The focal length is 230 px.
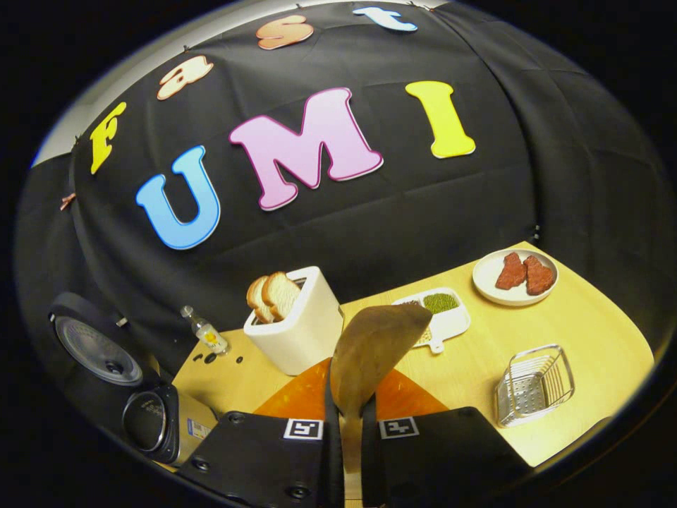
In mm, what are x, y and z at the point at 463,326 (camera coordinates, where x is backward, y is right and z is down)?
(-351, 231, 151)

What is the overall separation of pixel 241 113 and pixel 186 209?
0.36m

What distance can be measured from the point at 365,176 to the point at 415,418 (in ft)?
1.94

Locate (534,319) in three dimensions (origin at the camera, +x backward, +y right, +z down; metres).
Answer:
(-0.280, 0.360, 0.134)

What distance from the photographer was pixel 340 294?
0.68 m

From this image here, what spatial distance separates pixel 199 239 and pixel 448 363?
0.71 meters

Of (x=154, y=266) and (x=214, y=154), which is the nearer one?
(x=214, y=154)

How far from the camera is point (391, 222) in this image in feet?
2.00

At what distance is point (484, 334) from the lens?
31.7cm

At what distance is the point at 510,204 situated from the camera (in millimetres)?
606

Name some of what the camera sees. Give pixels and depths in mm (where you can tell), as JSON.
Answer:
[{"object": "silver wire chopstick holder", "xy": [533, 384]}, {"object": "pale wooden table", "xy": [600, 339]}, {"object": "broad oval bowl", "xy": [368, 353], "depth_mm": 87}]

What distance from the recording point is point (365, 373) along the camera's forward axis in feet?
0.28

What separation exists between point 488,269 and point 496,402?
366mm

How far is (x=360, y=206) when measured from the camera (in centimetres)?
59.0

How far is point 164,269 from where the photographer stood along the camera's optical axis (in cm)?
59.7

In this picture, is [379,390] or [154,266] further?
[154,266]

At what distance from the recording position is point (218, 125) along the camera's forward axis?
0.48 metres

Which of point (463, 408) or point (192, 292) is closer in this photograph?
point (463, 408)
